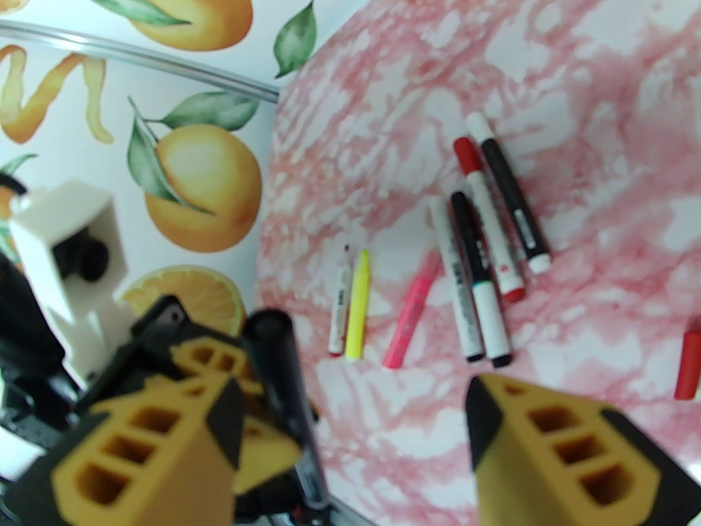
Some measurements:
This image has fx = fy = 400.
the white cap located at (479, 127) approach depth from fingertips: 24 cm
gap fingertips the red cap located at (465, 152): 26 cm
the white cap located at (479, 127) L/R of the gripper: right
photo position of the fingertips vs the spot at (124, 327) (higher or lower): lower
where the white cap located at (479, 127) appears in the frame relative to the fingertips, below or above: above
